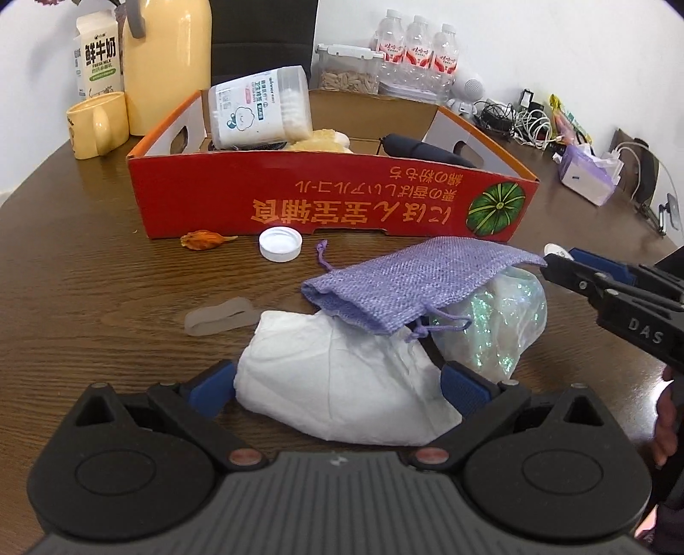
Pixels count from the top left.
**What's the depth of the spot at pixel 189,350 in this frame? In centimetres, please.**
16.1 centimetres

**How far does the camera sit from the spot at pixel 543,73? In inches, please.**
23.4 inches

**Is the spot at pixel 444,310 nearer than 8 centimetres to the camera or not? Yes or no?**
no

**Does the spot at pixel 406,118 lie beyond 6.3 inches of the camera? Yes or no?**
yes

